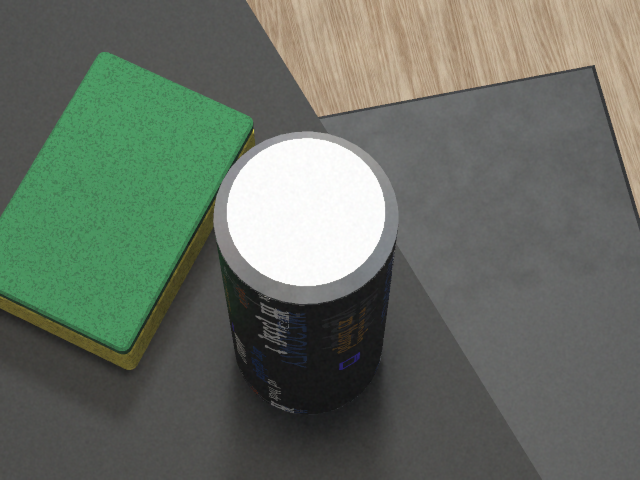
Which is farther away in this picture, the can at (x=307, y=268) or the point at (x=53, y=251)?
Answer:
the point at (x=53, y=251)
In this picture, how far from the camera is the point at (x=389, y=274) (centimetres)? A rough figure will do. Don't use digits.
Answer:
forty-nine centimetres
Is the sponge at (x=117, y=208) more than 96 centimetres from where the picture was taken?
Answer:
nope
